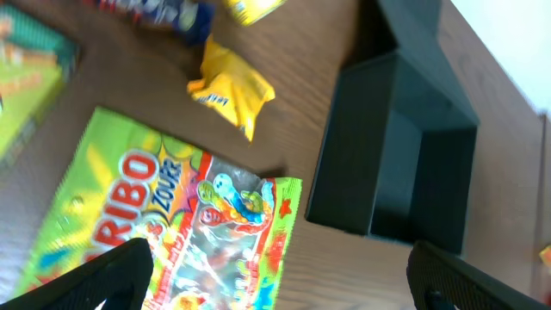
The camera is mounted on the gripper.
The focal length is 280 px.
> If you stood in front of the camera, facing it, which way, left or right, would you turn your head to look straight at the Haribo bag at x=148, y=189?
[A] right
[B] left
[A] right
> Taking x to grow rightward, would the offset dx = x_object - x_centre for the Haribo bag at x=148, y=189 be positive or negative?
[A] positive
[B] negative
[B] negative
